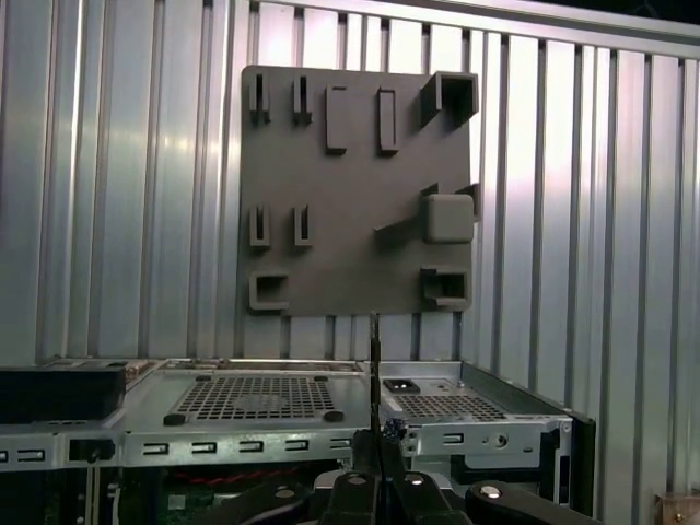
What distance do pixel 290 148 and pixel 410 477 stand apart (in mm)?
313

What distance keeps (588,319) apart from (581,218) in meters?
0.101

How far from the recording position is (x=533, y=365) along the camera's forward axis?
41.5 centimetres

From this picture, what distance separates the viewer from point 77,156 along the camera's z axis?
1.158 feet

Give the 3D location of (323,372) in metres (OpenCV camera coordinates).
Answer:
(-0.021, 0.081, 0.333)

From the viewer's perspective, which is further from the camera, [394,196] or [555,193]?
[555,193]

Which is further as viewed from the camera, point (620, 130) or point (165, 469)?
point (620, 130)

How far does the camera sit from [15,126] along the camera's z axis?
1.133 ft

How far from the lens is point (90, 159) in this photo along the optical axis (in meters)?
0.355

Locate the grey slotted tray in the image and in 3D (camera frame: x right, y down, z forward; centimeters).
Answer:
[361, 186], at (1.0, -7.2, 38.4)

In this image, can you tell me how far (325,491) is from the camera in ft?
0.354

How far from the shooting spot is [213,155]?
1.215ft

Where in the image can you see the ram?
(374, 362)

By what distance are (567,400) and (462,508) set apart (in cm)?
37.3

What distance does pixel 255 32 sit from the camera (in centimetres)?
37.9

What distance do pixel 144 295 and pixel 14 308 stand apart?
101 mm

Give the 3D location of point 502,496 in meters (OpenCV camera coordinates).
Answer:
(0.037, 0.055, 0.103)

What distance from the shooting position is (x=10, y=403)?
215 mm

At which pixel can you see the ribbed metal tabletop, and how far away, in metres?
(121, 164), 0.359 metres

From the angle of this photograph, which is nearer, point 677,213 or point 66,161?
point 66,161
